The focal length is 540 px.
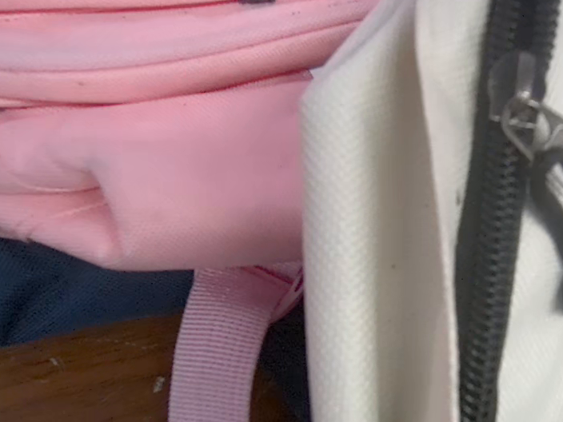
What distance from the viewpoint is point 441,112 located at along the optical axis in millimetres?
83

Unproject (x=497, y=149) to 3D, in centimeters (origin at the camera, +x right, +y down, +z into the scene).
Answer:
(3.6, -1.0, 8.4)

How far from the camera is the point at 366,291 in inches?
3.03

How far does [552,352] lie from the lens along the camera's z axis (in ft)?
0.316

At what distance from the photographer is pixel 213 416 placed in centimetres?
17.3

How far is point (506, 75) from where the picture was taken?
0.278 feet

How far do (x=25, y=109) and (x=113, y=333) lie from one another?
0.071 metres

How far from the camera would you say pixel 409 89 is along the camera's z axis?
3.22 inches

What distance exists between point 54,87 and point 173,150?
3.0 centimetres

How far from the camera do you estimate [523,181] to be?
8.4 centimetres

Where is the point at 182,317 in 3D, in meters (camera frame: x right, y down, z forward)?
(-0.029, 0.033, 0.184)

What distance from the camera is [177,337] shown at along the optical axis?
0.629 feet

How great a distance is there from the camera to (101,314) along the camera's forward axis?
18.4 centimetres

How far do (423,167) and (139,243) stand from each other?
0.086 meters

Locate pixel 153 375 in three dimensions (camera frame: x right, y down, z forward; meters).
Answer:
(-0.038, 0.050, 0.185)
